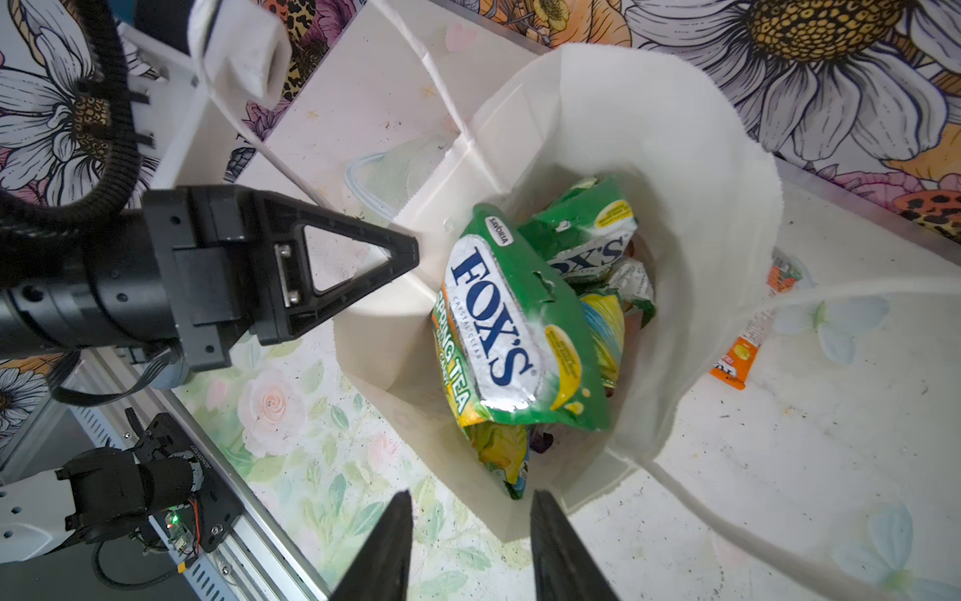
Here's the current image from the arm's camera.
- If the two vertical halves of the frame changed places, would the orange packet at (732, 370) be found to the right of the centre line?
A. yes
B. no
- B
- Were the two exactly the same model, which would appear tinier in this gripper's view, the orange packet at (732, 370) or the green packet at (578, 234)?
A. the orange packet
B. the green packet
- A
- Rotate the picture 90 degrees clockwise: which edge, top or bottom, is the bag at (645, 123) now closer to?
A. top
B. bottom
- B
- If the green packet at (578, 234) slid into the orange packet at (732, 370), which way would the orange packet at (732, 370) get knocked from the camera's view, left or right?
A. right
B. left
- A
